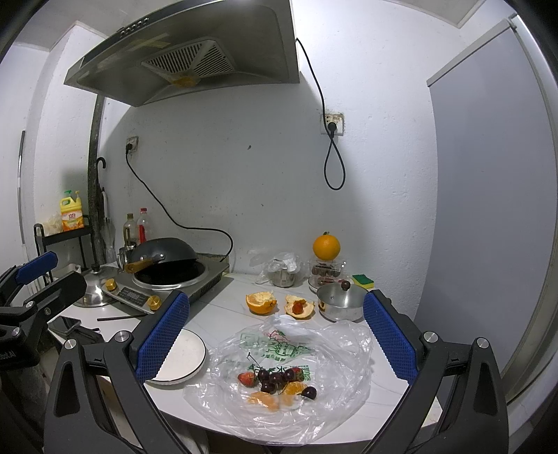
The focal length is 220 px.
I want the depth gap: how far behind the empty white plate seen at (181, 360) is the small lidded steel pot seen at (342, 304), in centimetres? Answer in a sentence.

Compared with the empty white plate seen at (181, 360), the small lidded steel pot seen at (342, 304) is farther from the lens by 18.6 centimeters.

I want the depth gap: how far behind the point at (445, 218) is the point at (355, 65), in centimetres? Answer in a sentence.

Compared with the point at (445, 218), the point at (355, 65) is farther from the lens by 18.3 centimeters.

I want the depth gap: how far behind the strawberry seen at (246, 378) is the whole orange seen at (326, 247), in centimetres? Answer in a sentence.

Compared with the strawberry seen at (246, 378), the whole orange seen at (326, 247) is farther from the lens by 36.7 centimeters.

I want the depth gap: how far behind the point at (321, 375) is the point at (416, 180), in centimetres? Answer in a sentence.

Compared with the point at (321, 375), the point at (416, 180) is farther from the lens by 39.2 centimeters.

